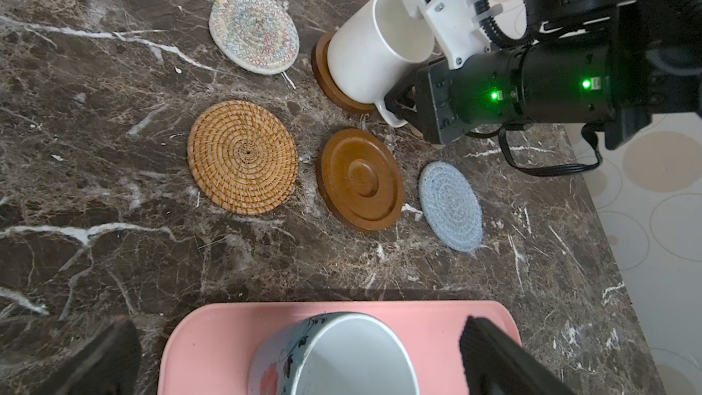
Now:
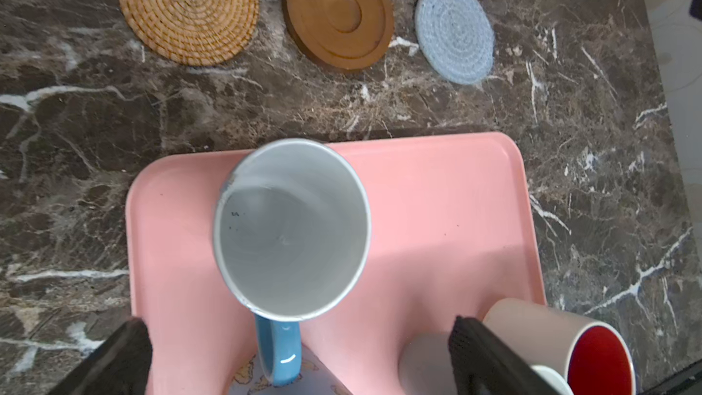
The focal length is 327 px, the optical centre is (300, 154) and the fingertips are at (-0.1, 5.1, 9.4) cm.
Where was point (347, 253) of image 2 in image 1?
out of view
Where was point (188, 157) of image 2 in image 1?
[227, 306]
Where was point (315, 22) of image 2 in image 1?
[342, 186]
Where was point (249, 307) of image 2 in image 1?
out of view
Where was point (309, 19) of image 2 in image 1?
[337, 183]
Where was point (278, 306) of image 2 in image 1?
out of view
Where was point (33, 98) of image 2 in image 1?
[94, 233]
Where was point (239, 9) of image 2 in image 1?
[282, 169]
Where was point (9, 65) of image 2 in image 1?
[80, 199]
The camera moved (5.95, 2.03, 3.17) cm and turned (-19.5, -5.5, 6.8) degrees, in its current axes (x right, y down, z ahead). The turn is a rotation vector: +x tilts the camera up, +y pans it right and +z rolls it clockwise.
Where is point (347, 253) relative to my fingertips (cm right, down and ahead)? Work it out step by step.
In image 1: out of view, so can't triangulate
Depth by eye ~ 18.3 cm
Right of the camera ~ 2.6 cm
Down from the camera ~ 5.2 cm
From the fingertips = (right, down, depth) - fingertips = (2.6, 5.2, 18.3) - (-0.1, 5.1, 9.4) = (2.7, 0.1, 8.9) cm
Between the fingers? no
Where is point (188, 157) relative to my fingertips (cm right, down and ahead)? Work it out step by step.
In image 1: (227, 306)
Lens distortion: small
Corrected for the turn = (227, 306) rotated by (19.5, 5.5, -6.8) degrees = (275, 189)
Parallax in x = 275 - 188 = 87 px
Pixels from centre = 275 - 300 = -25 px
Depth = (focal length * move right - pixels from centre * move ahead) / parallax = (327 * 5.95 - (-25) * 3.17) / 87 = (1945.65 - (-79.25)) / 87 = 2024.9 / 87 = 23.3 cm
Right of the camera = (x - centre x) * depth / focal length = (188 - 300) * 23.3 / 327 = -8.0 cm
Down from the camera = (y - centre y) * depth / focal length = (157 - 154) * 23.3 / 327 = 0.2 cm
From the fingertips = (right, down, depth) - fingertips = (-8.0, 0.2, 23.3) - (-0.1, 5.1, 9.4) = (-7.9, -4.9, 13.9) cm
Between the fingers? no
